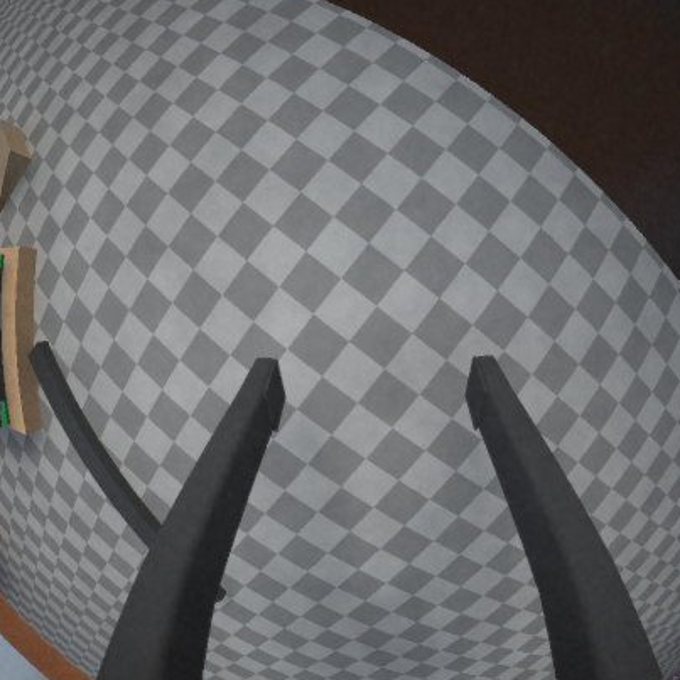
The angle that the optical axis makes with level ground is 83°.
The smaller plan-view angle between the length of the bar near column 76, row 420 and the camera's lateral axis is 54°.
